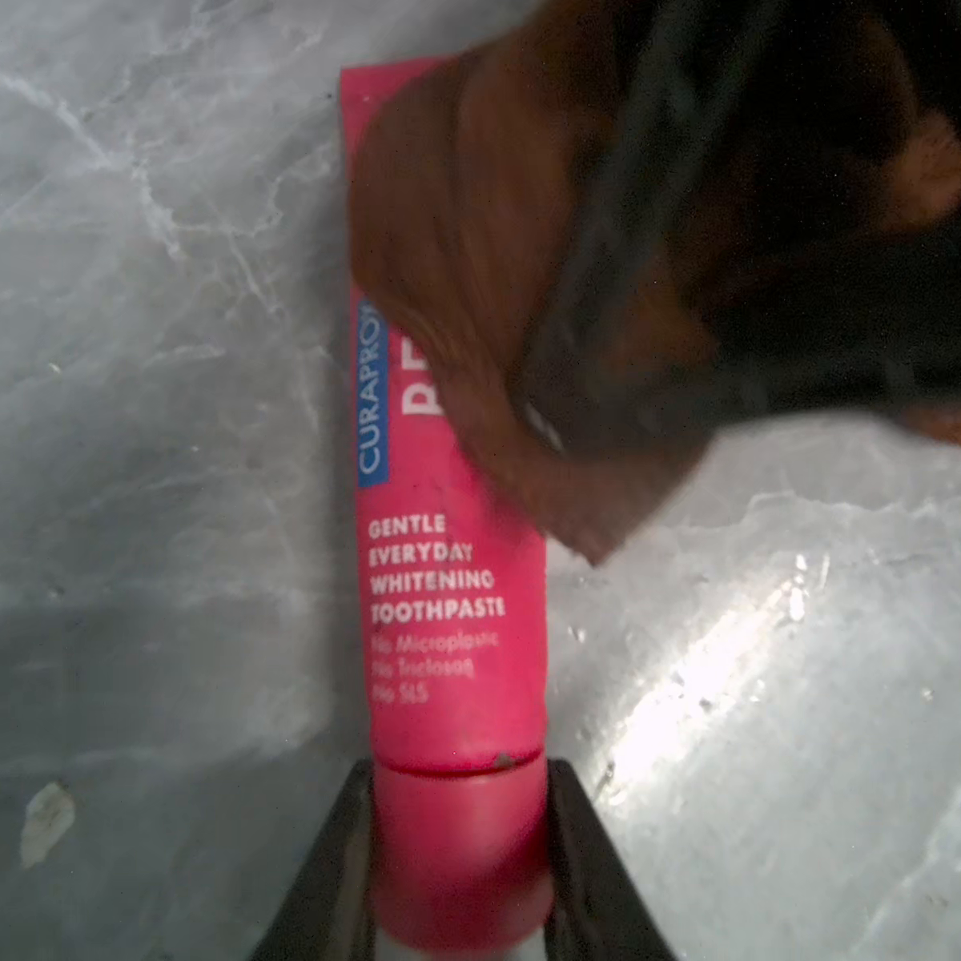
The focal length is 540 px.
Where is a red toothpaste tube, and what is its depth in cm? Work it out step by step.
Pixel: (452, 552)
Edge pixels: (361, 621), (545, 614)
Size in the image = √((545 - 361)² + (621 - 614)²) = 184 px
True size ≈ 3.0 cm
Depth = focal length · true size / size in the image = 540 · 3.0 / 184 = 8.8 cm
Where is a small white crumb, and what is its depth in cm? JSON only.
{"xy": [51, 809], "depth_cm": 9.7}
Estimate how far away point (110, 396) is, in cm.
10.7
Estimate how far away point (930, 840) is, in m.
0.102
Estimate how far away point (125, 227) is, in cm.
11.2
